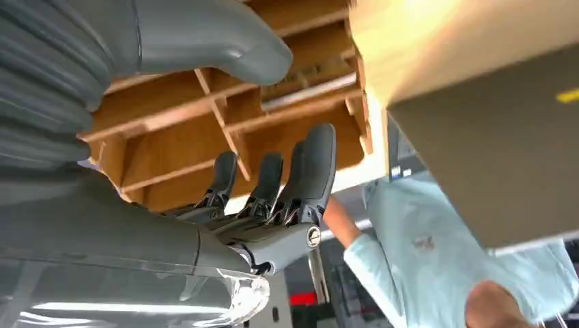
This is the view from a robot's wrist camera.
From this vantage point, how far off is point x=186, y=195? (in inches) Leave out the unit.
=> 9.8
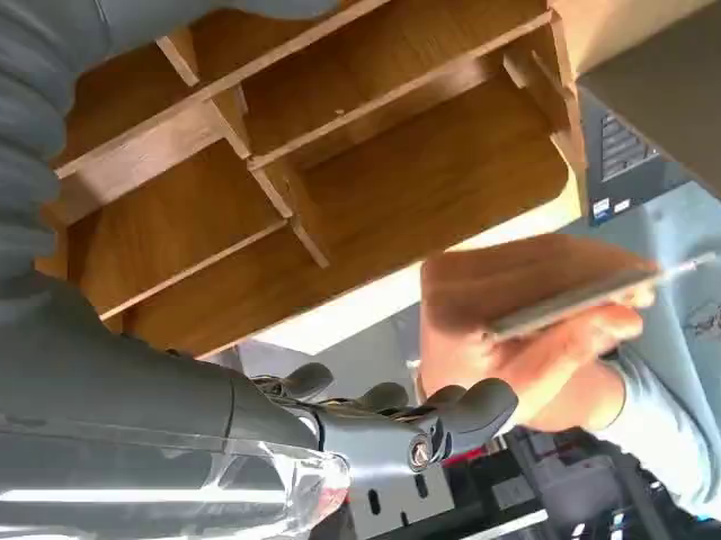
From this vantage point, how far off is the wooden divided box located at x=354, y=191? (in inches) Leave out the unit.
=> 7.9
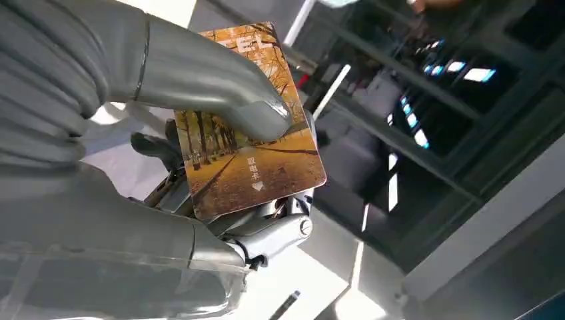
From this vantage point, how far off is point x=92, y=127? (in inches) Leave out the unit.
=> 61.9
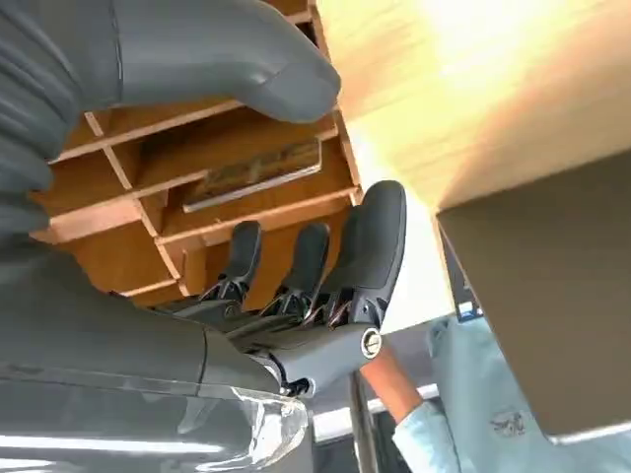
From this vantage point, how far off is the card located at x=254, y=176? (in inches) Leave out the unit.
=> 6.8
